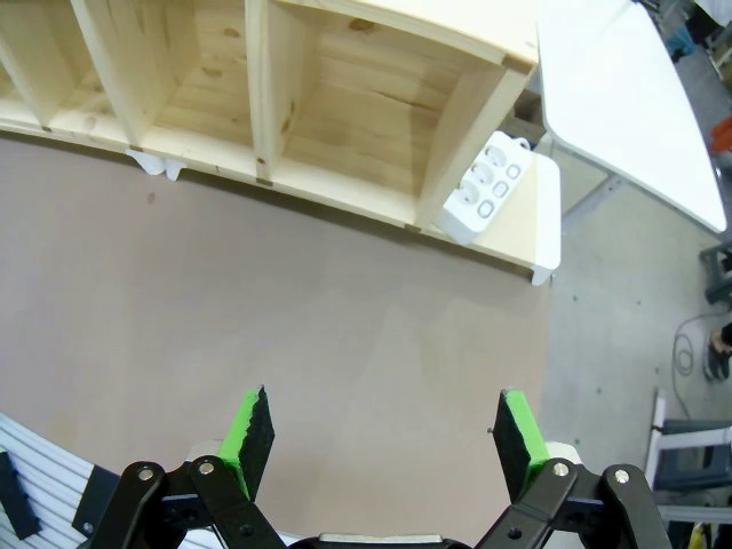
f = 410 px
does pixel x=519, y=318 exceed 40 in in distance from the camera No
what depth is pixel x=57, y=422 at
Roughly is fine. Approx. 16 in
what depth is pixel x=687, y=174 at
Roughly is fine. Approx. 32 in
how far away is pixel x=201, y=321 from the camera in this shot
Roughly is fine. Approx. 19 in
